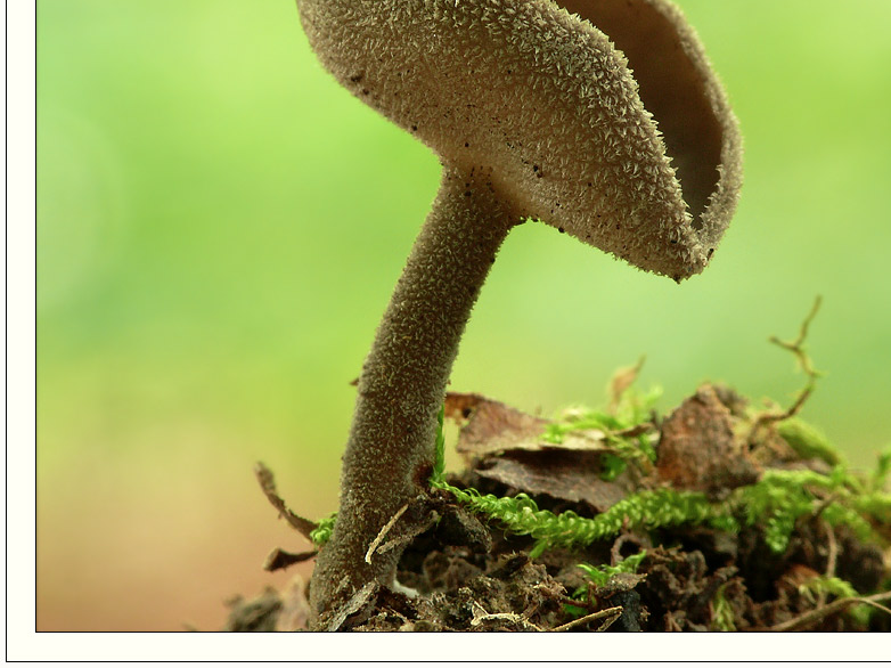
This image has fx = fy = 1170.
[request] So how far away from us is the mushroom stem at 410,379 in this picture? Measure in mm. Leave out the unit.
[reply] 70
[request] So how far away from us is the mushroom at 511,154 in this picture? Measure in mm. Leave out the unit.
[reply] 64
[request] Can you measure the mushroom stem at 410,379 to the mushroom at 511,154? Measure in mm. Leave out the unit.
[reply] 16
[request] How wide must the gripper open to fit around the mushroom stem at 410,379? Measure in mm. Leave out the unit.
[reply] 5
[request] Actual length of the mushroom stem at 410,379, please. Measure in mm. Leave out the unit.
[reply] 28
